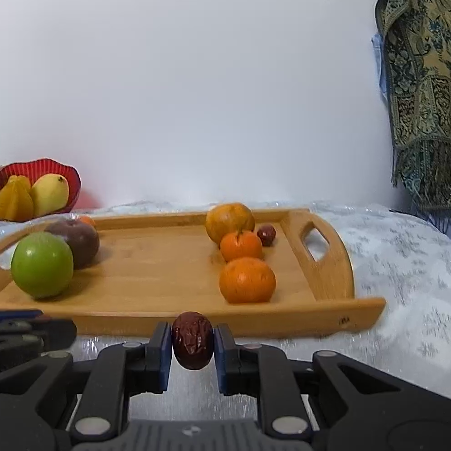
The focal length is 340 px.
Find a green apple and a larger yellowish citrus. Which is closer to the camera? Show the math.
Green apple: at (41, 265), depth ~ 26.1 cm
Larger yellowish citrus: at (230, 221), depth ~ 34.4 cm
Depths: 26.1 < 34.4
Answer: green apple
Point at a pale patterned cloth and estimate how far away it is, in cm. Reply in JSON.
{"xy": [446, 303], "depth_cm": 23.8}
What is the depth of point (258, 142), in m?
0.70
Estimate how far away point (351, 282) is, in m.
0.23
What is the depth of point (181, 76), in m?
0.66
